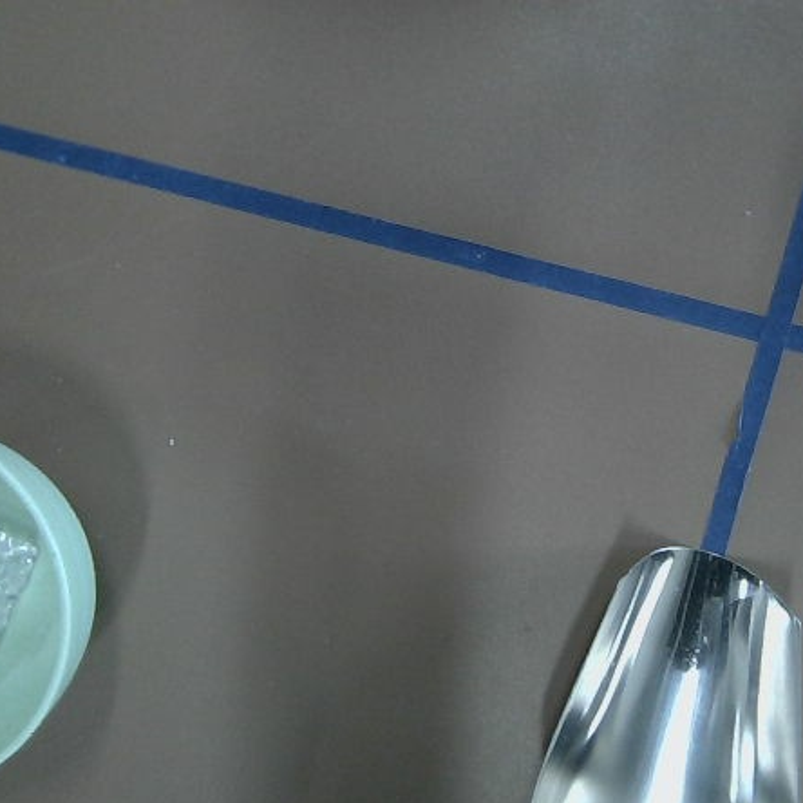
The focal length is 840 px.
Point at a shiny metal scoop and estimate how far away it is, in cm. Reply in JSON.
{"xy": [670, 764], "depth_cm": 30.8}
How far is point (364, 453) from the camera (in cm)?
33.6
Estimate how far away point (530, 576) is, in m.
0.337
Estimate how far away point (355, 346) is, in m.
0.333
